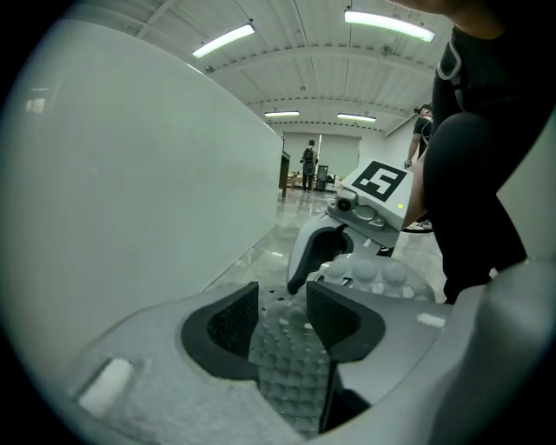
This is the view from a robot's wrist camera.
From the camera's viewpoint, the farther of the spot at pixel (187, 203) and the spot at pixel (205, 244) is the spot at pixel (205, 244).
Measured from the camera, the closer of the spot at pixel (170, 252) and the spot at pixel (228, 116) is the spot at pixel (170, 252).
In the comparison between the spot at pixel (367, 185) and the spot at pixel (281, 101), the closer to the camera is the spot at pixel (367, 185).
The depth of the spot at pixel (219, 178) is 340 millimeters.
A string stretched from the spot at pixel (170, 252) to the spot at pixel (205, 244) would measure 108 millimeters.
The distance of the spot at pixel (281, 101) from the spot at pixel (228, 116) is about 4508 millimeters.
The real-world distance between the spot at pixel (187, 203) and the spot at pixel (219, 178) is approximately 121 millimeters.
